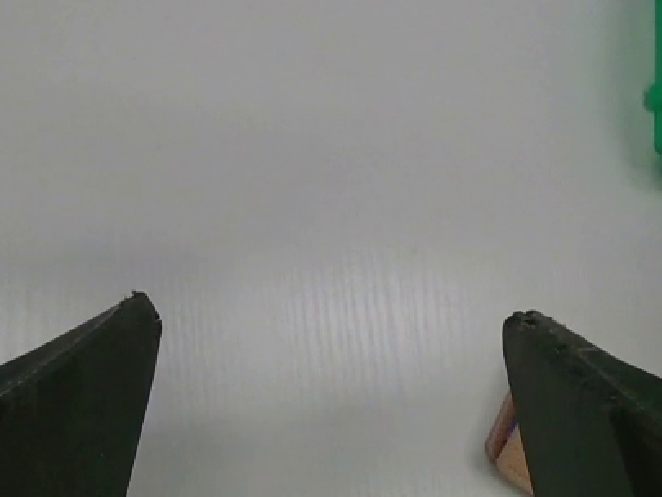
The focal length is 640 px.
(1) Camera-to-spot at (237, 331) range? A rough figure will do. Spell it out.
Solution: twenty-five centimetres
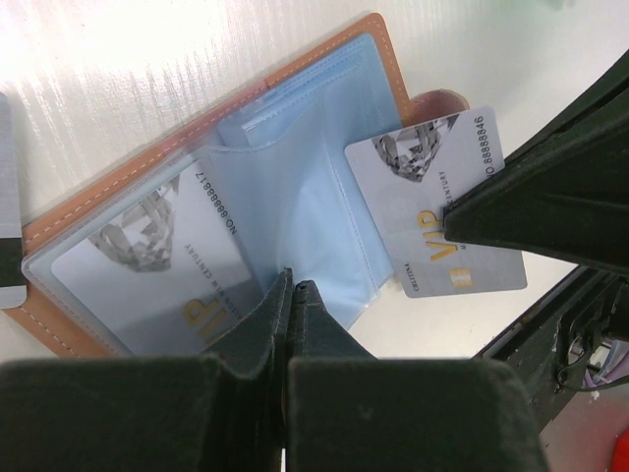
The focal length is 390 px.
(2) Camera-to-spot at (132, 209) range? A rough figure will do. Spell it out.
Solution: eleven centimetres
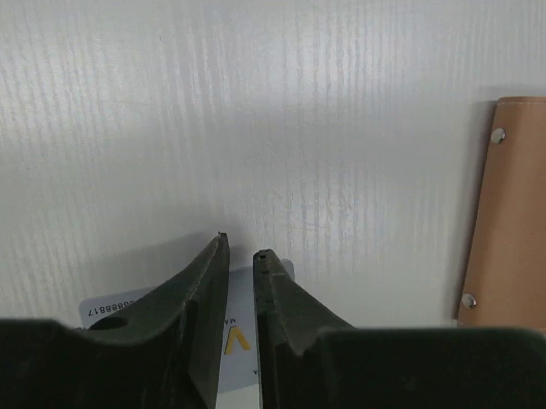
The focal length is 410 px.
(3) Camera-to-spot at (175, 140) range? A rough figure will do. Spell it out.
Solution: fifteen centimetres
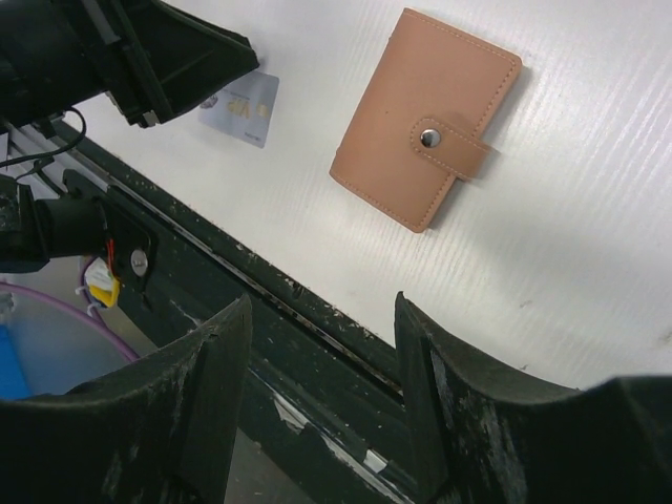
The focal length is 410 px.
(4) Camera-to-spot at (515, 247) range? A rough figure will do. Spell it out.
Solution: twenty-two centimetres
